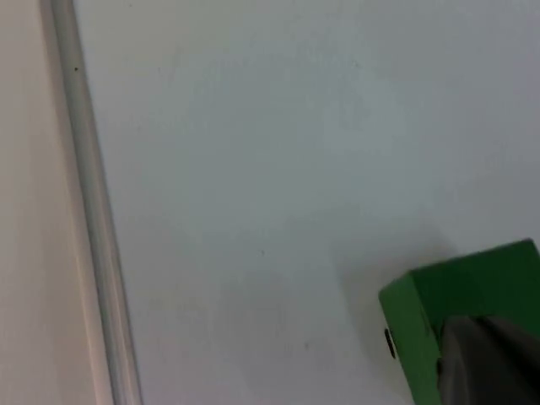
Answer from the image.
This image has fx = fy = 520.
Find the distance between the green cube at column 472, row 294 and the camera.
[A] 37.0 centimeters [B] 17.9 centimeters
B
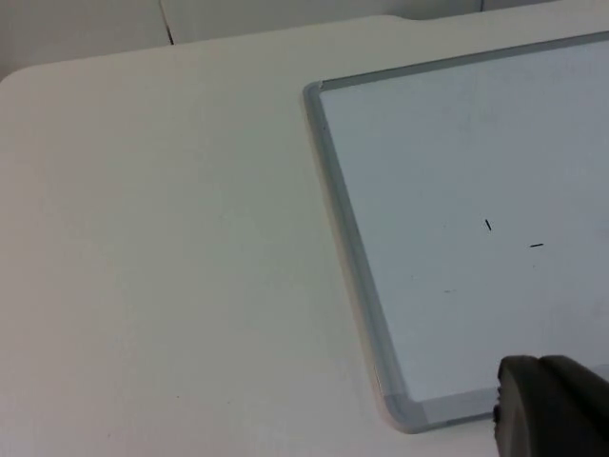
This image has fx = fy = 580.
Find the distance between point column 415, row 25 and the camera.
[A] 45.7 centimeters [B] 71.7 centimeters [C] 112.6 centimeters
B
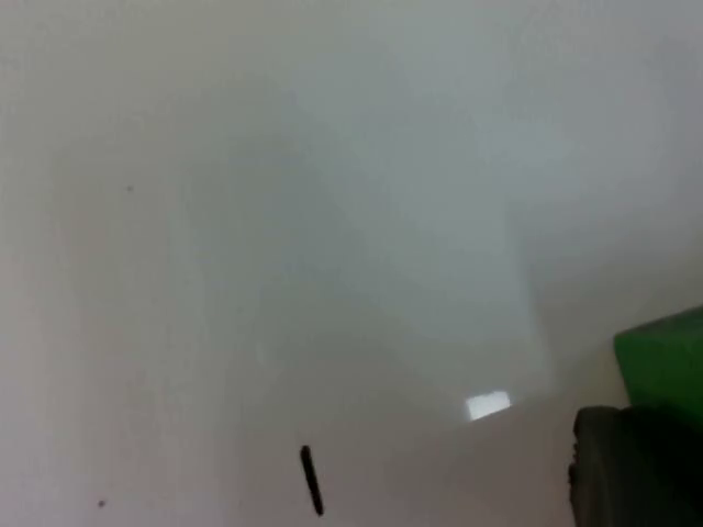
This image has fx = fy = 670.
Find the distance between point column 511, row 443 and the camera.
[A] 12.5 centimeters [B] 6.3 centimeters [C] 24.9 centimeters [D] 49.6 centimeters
A
